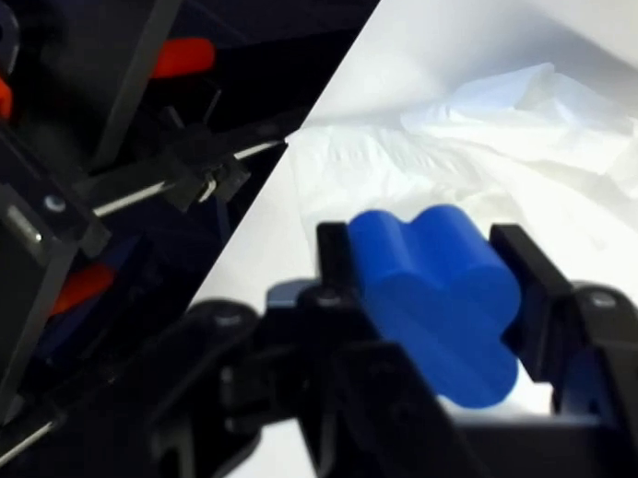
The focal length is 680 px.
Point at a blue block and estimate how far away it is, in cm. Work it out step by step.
Pixel: (440, 288)
Edges: (375, 211), (511, 389)
Size in the image = √((511 - 375)² + (389 - 211)²) = 224 px
True size ≈ 5.1 cm
Depth = focal length × true size / size in the image = 680 × 5.1 / 224 = 15.5 cm
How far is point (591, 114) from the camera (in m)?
0.306
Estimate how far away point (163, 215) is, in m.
1.352
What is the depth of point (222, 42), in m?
1.334
